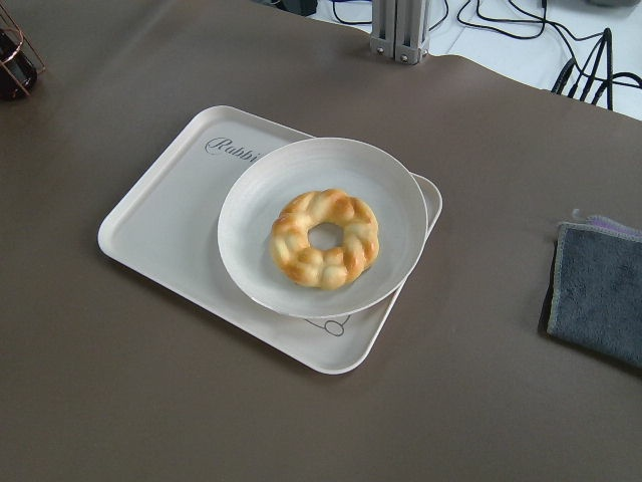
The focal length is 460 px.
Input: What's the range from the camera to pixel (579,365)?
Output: 37.7 centimeters.
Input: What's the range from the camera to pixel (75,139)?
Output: 56.8 centimeters.
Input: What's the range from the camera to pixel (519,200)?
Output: 45.9 centimeters.
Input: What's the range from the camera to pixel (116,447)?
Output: 38.2 centimeters.
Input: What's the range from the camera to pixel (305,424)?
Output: 37.6 centimeters.
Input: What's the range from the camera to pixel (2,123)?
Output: 59.6 centimeters.
